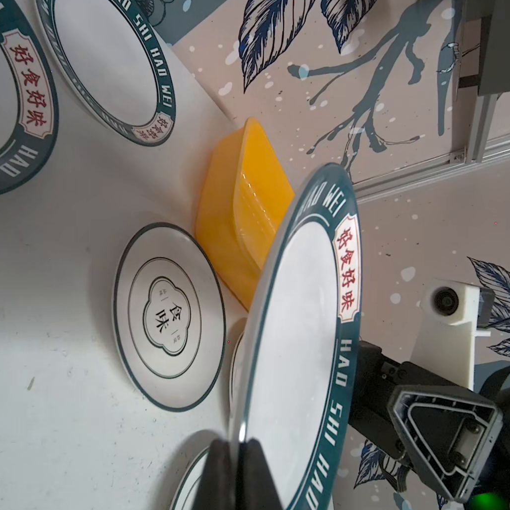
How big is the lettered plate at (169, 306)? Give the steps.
Real size ≈ 18.7 cm
Edge pixels: (169, 224), (169, 409)
Size in pixels = 409 - 224 = 185 px
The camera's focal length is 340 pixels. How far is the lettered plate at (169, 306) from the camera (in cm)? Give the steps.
Distance from the camera = focal length × real size / size in pixels = 340 × 18.7 / 185 = 34.4 cm
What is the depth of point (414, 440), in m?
0.207
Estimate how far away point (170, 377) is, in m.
0.336
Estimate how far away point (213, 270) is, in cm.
43.3
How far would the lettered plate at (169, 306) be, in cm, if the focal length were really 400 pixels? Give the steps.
Distance from the camera = focal length × real size / size in pixels = 400 × 18.7 / 185 = 40.4 cm
